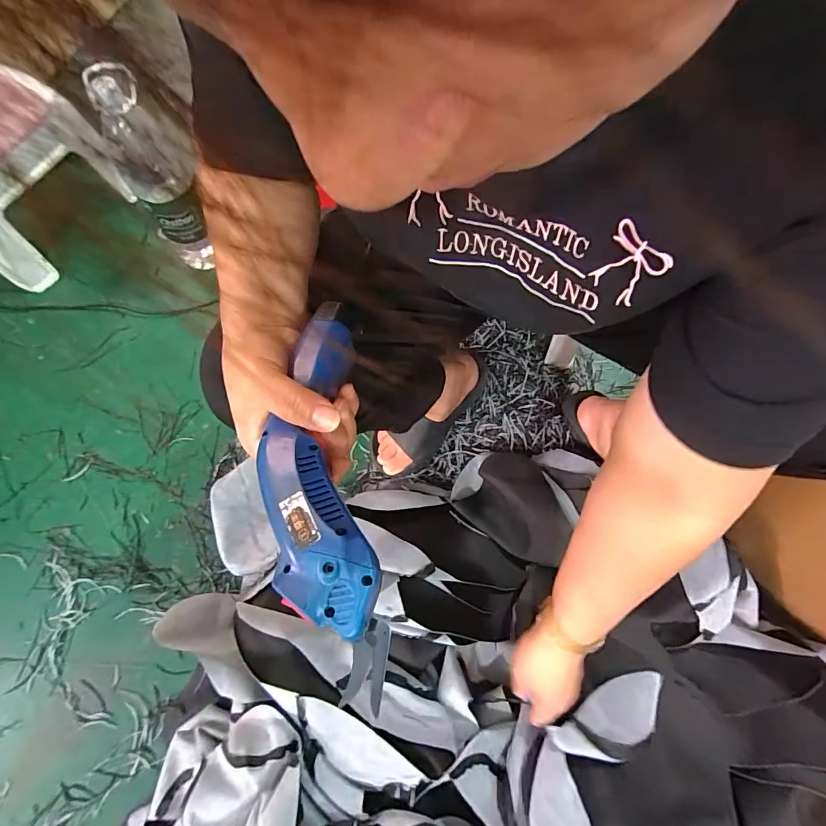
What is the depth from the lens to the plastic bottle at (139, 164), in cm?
72.8
